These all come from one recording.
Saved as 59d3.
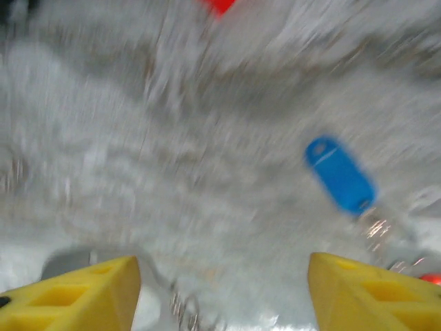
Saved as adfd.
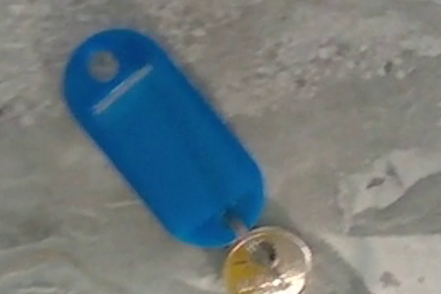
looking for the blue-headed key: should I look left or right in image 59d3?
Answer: right
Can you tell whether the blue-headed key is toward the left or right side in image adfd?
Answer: left
